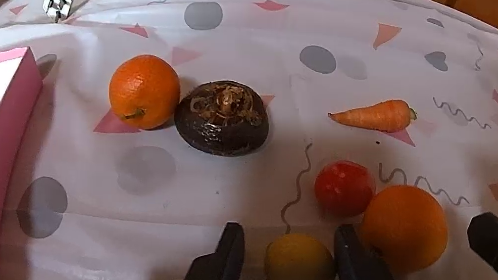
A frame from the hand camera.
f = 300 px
- estimated width of the red tomato: 2.8cm
- closest between the rough tan crown and the patterned tablecloth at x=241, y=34: the rough tan crown
- closer one (the orange, the carrot): the orange
